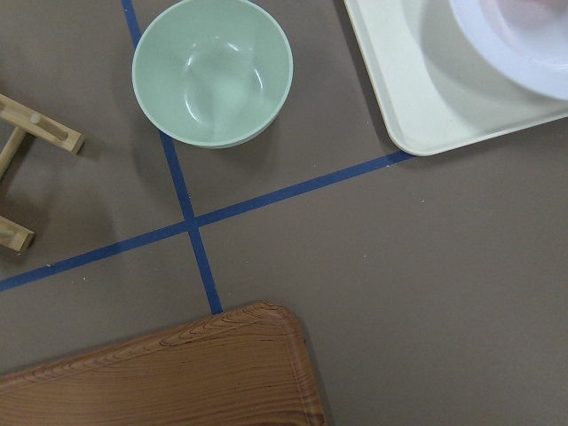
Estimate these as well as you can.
the point at column 67, row 252 camera depth:
38.1cm
3D distance between the point at column 67, row 252 and the point at column 152, row 17:
24.4cm
Euclidean the point at column 508, row 218–the point at column 487, row 74:
13.9cm
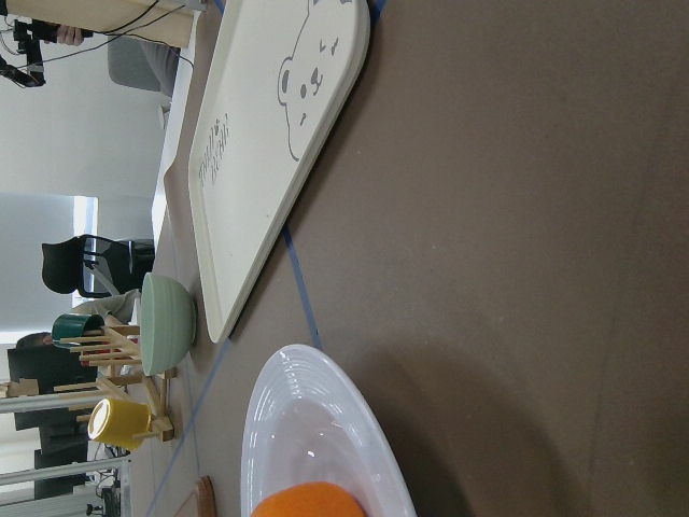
the point at column 682, row 54 camera depth:
13.3cm
3D distance between the point at column 503, row 253 and the point at column 648, row 77:
7.3cm
Euclidean the point at column 682, row 54–the point at column 177, row 196:
70.7cm
